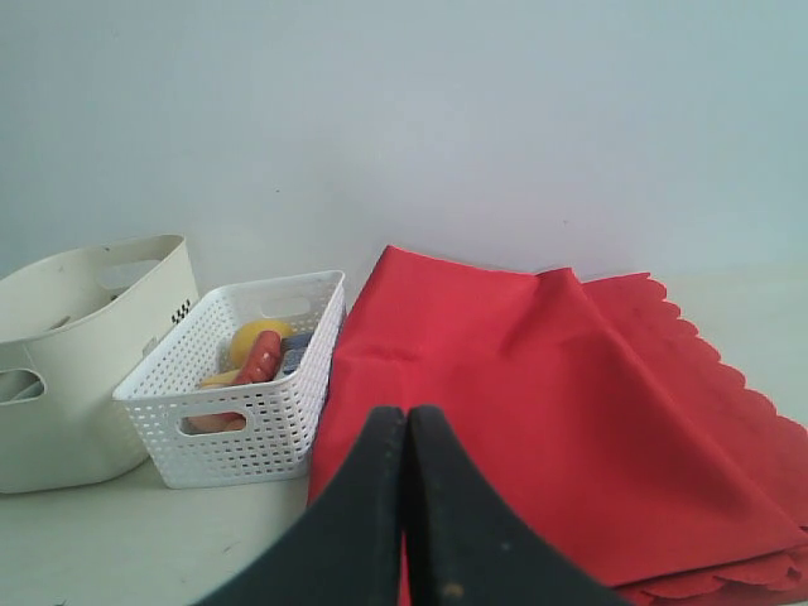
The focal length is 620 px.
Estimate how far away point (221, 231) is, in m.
0.703
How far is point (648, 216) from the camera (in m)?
0.658
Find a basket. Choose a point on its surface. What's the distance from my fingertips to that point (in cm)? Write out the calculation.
Where the fingertips would meet: at (409, 454), depth ≈ 12.0 cm
Basket: at (236, 463), depth ≈ 47.5 cm
Forward = object depth − fingertip depth = 47.5 − 12.0 = 35.5 cm
Right of the fingertips ≈ -12.6 cm
Down from the fingertips ≈ 10.6 cm
Distance = √(forward² + right² + down²) = √(35.5² + (-12.6)² + 10.6²) = 39.1 cm
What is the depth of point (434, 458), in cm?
9.4
